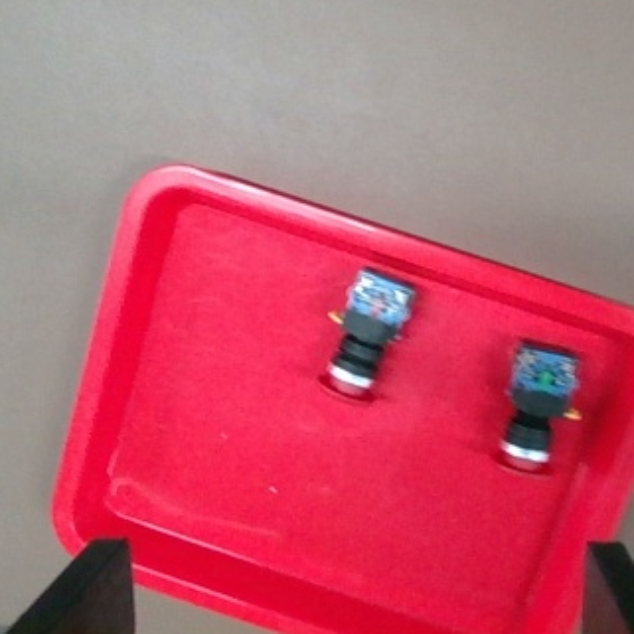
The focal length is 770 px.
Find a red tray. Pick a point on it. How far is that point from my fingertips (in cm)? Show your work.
Where the fingertips would meet: pixel (359, 588), depth ≈ 16.4 cm
Red tray: pixel (364, 528), depth ≈ 49.6 cm
Forward = object depth - fingertip depth = 49.6 - 16.4 = 33.2 cm
Right of the fingertips ≈ -1.7 cm
Down from the fingertips ≈ 8.7 cm
Straight-line distance = √(forward² + right² + down²) = √(33.2² + (-1.7)² + 8.7²) = 34.4 cm
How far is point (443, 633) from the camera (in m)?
0.499
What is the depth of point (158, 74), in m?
0.453
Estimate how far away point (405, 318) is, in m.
0.469
